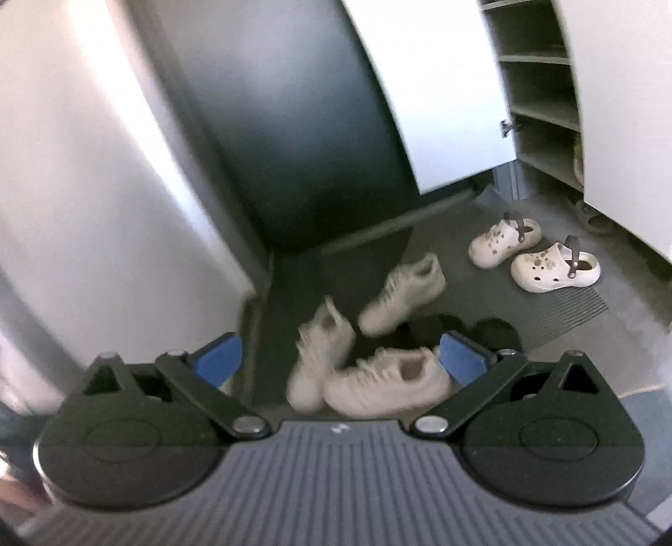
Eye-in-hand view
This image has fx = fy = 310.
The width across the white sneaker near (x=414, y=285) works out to 4.6 inches.
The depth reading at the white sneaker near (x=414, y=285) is 31.4 inches.
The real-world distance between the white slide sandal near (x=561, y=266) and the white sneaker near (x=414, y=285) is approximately 15.5 inches.
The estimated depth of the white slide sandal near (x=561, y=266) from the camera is 25.2 inches.
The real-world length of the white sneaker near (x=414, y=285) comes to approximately 10.7 inches.
